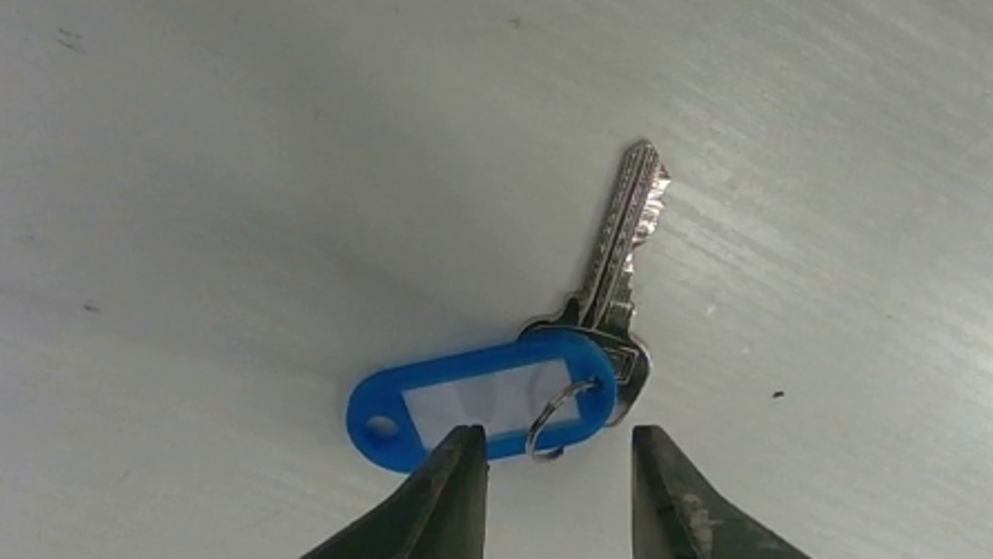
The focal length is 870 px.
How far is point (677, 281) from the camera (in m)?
0.15
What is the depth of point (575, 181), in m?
0.14
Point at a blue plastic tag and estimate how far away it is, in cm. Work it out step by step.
Position in the image: (404, 408)
Edges: (347, 429), (614, 377)
Size in pixels = √((614 - 347)² + (429 - 377)²) = 272 px
Actual size ≈ 4.8 cm
Depth = focal length × actual size / size in pixels = 870 × 4.8 / 272 = 15.4 cm
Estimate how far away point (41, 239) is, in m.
0.14
